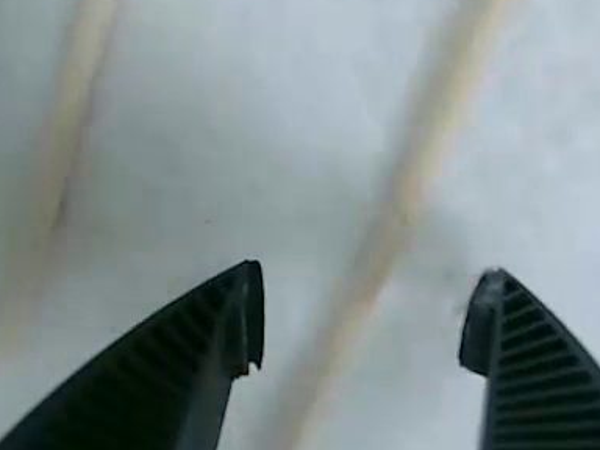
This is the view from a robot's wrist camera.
<question>i need the depth for the spot at pixel (x=541, y=78)
[a] 6.4 cm
[b] 11.9 cm</question>
<answer>b</answer>
<question>How far back from the lens is the spot at pixel (x=391, y=197)?
[a] 34.1 cm
[b] 13.0 cm
[c] 8.0 cm
[d] 21.0 cm</question>
<answer>b</answer>
<question>How much distance lies between the spot at pixel (x=541, y=78) and the spot at pixel (x=160, y=100), point to point?
[a] 0.8 cm
[b] 6.6 cm
[c] 1.7 cm
[d] 3.3 cm</question>
<answer>b</answer>
<question>The spot at pixel (x=211, y=139): less than 20 cm from camera?
[a] No
[b] Yes</question>
<answer>b</answer>
<question>Can you measure the spot at pixel (x=150, y=203) to the spot at pixel (x=211, y=139)?</question>
<answer>1.8 cm</answer>
